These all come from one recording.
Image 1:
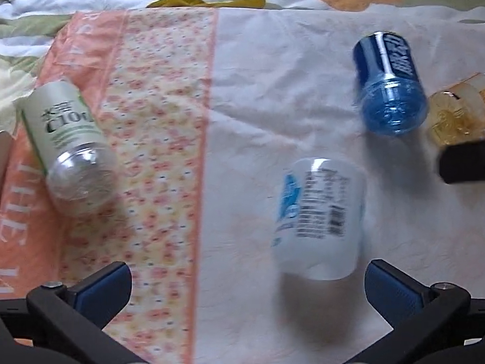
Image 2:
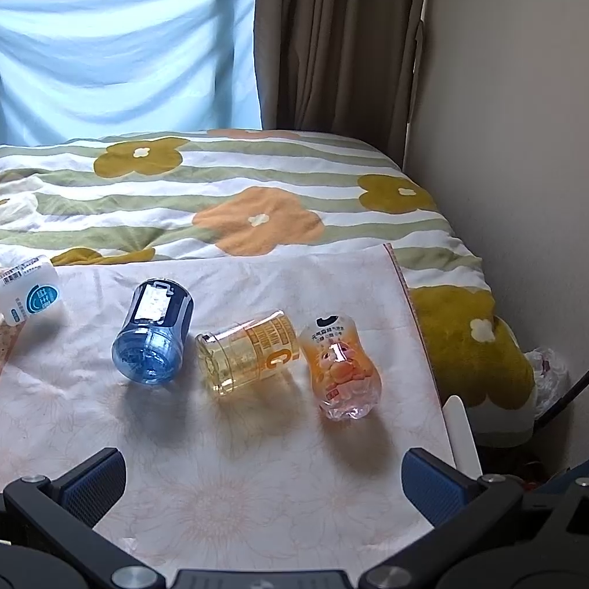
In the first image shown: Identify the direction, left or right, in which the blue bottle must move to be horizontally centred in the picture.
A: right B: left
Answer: B
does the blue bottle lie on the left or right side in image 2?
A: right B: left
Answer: B
